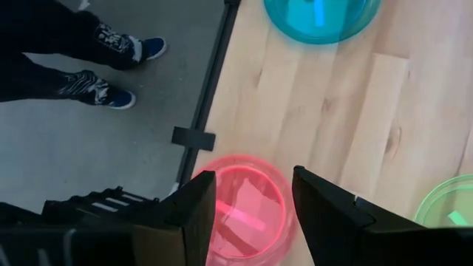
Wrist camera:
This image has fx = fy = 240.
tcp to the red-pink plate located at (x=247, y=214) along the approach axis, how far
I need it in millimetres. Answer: About 170 mm, forward only.
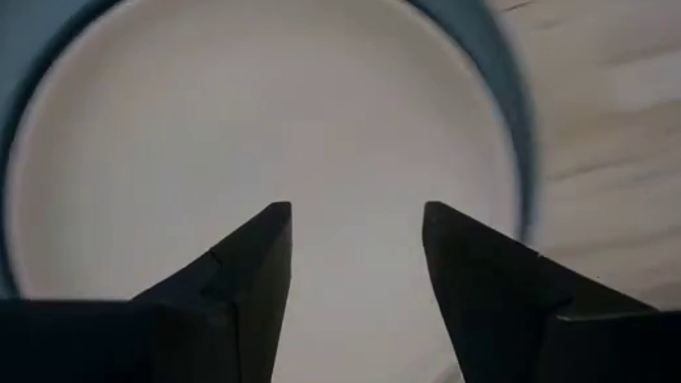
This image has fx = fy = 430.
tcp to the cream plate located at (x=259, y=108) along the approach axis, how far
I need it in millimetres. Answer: About 84 mm, forward only.
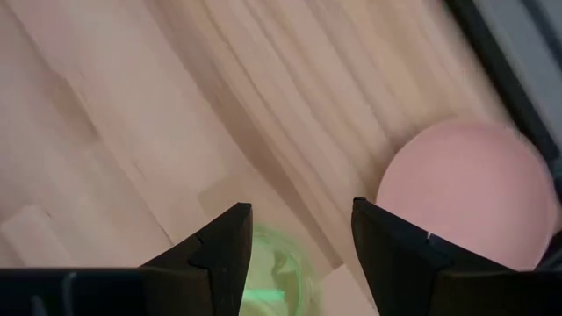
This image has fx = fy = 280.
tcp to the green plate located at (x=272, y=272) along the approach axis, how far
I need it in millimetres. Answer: About 154 mm, forward only.
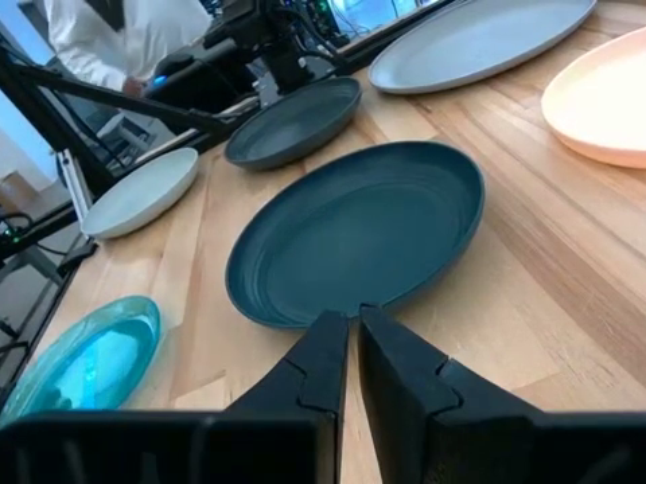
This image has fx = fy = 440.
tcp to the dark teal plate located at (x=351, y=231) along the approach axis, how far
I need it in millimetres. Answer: About 239 mm, forward only.
